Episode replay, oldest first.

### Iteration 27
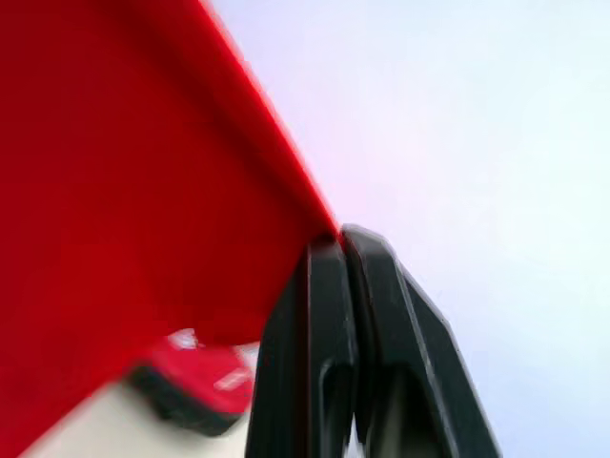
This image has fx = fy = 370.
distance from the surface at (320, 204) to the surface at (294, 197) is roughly 6 mm
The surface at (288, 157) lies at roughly 79 mm from the camera.
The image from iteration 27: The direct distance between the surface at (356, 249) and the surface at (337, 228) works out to 6 mm.

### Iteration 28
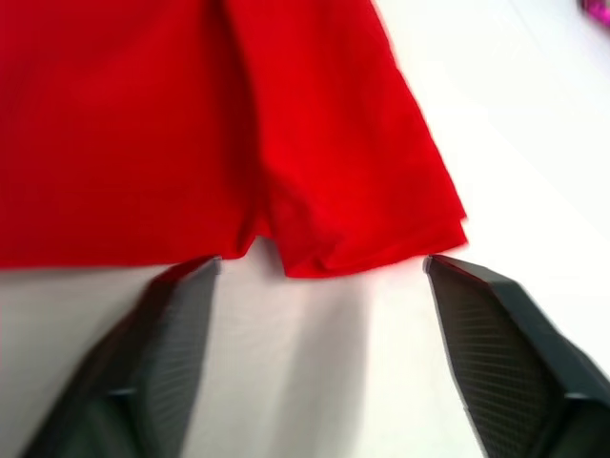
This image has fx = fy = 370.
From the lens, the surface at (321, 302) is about 112 mm away.
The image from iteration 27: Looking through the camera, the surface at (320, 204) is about 78 mm away.
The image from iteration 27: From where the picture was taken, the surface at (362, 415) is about 64 mm away.
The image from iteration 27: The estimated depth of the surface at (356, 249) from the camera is 76 mm.
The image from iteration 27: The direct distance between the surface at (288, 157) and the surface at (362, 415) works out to 51 mm.
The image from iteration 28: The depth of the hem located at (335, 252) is 115 mm.
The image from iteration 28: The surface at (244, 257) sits 105 mm from the camera.
